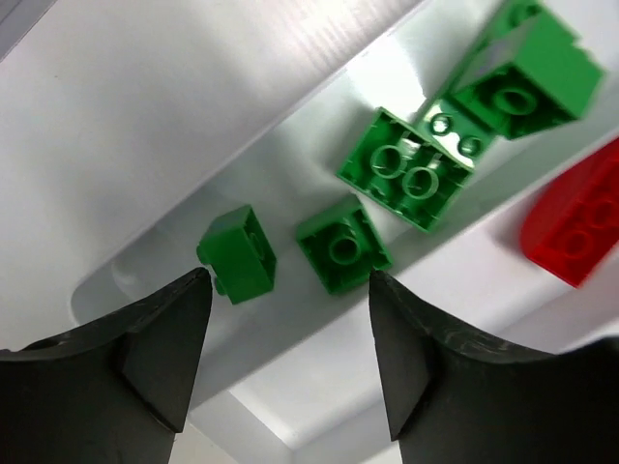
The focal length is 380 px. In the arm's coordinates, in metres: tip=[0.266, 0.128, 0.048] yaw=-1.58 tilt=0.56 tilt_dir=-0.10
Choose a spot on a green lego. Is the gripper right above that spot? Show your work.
Green lego: pixel (340, 242)
Spot straight below the gripper: (287, 245)
Error right in the image ≈ 0.024 m
Error up in the image ≈ 0.008 m
Image right, in the arm's axes = (cos(yaw), sin(yaw)) = (cos(-1.58), sin(-1.58)) = (-0.009, -1.000)
Image up, in the arm's axes = (-sin(yaw), cos(yaw)) = (1.000, -0.009)
Move = error right · image right + error up · image up = 0.024 · (-0.009, -1.000) + 0.008 · (1.000, -0.009) = (0.008, -0.024) m
Target = tip + move = (0.266, 0.128) + (0.008, -0.024) = (0.274, 0.104) m
Length of the move = √(0.008² + (-0.024)²) = 0.025 m
Lined up (within 0.02 m)? 0.025 ≥ 0.02, so no
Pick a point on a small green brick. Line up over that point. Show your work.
Small green brick: pixel (402, 171)
Spot straight below the gripper: (287, 245)
Error right in the image ≈ 0.048 m
Error up in the image ≈ 0.039 m
Image right, in the arm's axes = (cos(yaw), sin(yaw)) = (cos(-1.58), sin(-1.58)) = (-0.009, -1.000)
Image up, in the arm's axes = (-sin(yaw), cos(yaw)) = (1.000, -0.009)
Move = error right · image right + error up · image up = 0.048 · (-0.009, -1.000) + 0.039 · (1.000, -0.009) = (0.039, -0.048) m
Target = tip + move = (0.266, 0.128) + (0.039, -0.048) = (0.305, 0.080) m
Length of the move = √(0.039² + (-0.048)²) = 0.062 m
Lined up before moving (within 0.02 m)? 0.062 ≥ 0.02, so no
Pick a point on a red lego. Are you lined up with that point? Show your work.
Red lego: pixel (571, 229)
Spot straight below the gripper: (287, 245)
Error right in the image ≈ 0.123 m
Error up in the image ≈ 0.014 m
Image right, in the arm's axes = (cos(yaw), sin(yaw)) = (cos(-1.58), sin(-1.58)) = (-0.009, -1.000)
Image up, in the arm's axes = (-sin(yaw), cos(yaw)) = (1.000, -0.009)
Move = error right · image right + error up · image up = 0.123 · (-0.009, -1.000) + 0.014 · (1.000, -0.009) = (0.013, -0.123) m
Target = tip + move = (0.266, 0.128) + (0.013, -0.123) = (0.279, 0.005) m
Length of the move = √(0.013² + (-0.123)²) = 0.124 m
Lined up (within 0.02 m)? 0.124 ≥ 0.02, so no
